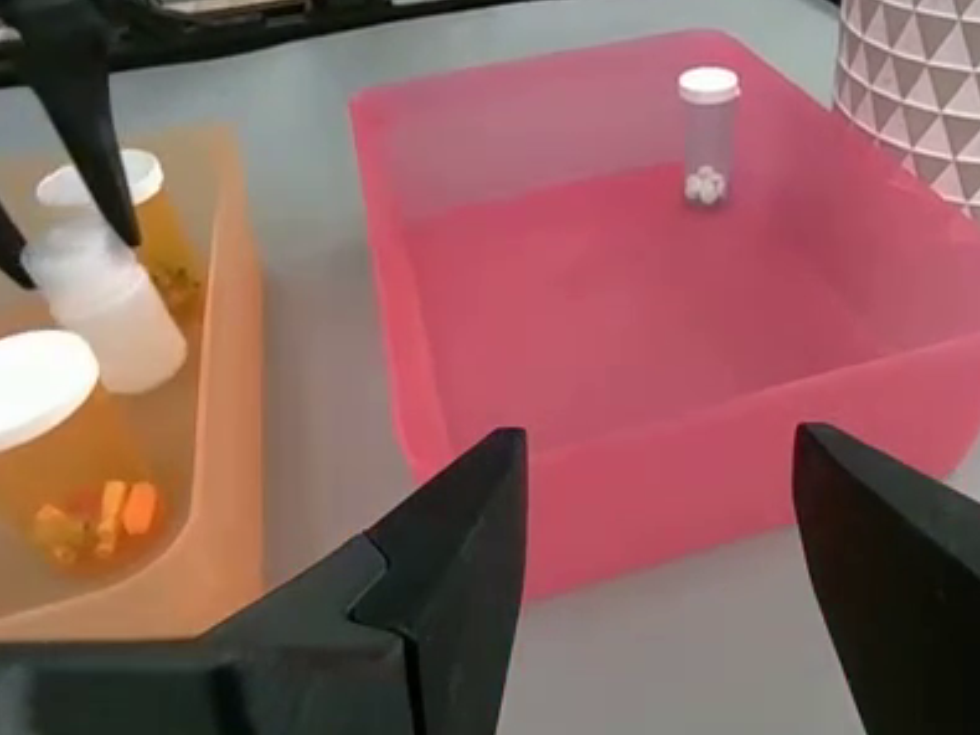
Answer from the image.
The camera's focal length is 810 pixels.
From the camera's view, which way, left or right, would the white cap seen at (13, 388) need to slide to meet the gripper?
right
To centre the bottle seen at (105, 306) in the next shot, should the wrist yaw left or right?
left
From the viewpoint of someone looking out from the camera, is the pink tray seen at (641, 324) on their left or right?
right
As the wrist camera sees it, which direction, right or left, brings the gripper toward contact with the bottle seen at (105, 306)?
left
